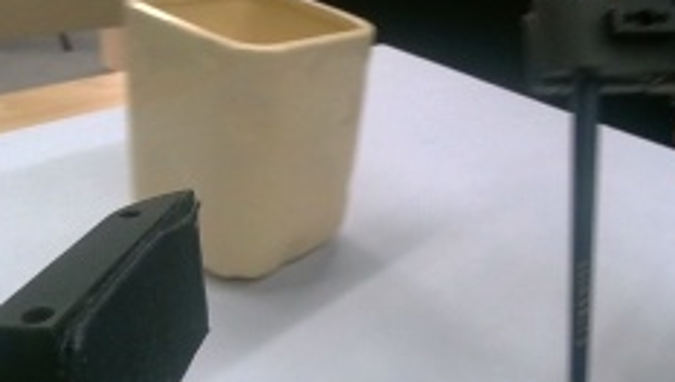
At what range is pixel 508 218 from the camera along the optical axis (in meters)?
0.362

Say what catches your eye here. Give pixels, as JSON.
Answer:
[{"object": "pen", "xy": [580, 250]}]

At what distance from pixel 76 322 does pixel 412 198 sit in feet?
1.015

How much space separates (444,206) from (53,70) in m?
2.199

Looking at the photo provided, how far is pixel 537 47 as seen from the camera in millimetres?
179

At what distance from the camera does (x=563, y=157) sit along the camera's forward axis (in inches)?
17.61

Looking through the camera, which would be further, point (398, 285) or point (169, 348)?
point (398, 285)

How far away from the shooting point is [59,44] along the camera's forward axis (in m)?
2.489

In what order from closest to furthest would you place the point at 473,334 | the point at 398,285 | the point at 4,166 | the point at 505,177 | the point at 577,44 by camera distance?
the point at 577,44
the point at 473,334
the point at 398,285
the point at 4,166
the point at 505,177

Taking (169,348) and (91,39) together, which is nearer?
(169,348)

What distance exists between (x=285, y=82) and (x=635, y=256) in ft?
0.747

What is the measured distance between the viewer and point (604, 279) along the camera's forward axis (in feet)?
1.045

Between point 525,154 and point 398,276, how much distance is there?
189 millimetres

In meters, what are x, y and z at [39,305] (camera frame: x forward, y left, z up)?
(0.071, 0.032, -0.013)

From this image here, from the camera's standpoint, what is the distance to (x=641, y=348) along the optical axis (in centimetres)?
27.2

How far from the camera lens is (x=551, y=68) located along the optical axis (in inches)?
6.76

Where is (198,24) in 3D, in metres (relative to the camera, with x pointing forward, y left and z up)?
(0.294, 0.062, 0.075)

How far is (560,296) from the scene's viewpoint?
30.1 centimetres
